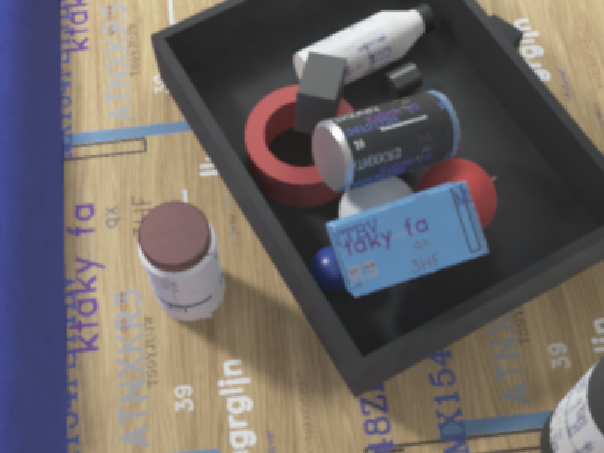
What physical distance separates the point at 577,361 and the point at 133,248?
0.43 metres

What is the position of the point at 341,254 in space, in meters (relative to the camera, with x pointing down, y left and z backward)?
(0.024, -0.033, -0.793)

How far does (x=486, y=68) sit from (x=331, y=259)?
10.79 inches

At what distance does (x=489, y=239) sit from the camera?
92.6 cm

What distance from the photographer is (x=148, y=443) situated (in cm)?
84.5

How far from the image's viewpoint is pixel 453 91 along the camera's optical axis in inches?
39.33

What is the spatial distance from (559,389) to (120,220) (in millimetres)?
445

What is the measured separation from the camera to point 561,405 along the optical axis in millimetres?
789

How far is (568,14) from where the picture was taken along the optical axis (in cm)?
104.4

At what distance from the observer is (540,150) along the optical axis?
0.96m

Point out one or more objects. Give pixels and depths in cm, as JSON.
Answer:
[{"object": "ball", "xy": [328, 271], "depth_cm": 87.1}, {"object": "bottle", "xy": [373, 41], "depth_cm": 96.9}, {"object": "jar", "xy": [181, 260], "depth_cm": 78.1}]

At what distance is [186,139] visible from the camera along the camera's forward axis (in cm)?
98.0

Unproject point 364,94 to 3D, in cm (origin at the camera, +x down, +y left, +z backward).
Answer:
(-13.7, -6.4, -99.8)

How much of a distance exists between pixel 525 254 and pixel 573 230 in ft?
0.18

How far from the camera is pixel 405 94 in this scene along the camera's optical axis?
998 mm
